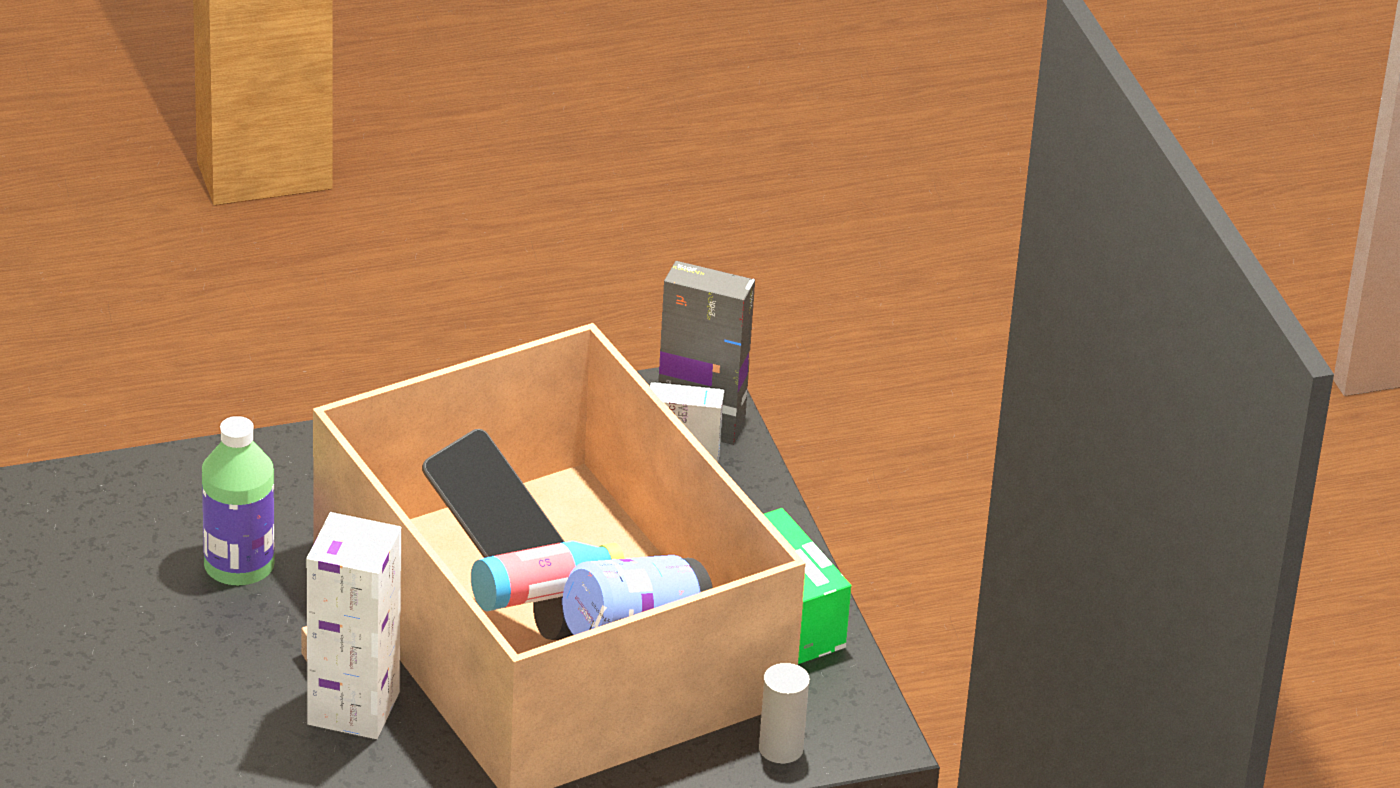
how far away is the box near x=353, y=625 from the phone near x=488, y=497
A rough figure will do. 0.2 meters
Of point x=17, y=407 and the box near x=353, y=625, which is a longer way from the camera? point x=17, y=407
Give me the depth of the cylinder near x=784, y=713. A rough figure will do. 4.1 meters
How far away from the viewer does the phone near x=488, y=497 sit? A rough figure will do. 4.2 meters
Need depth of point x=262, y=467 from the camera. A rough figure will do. 4.3 meters
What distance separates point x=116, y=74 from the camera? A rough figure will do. 6.4 meters
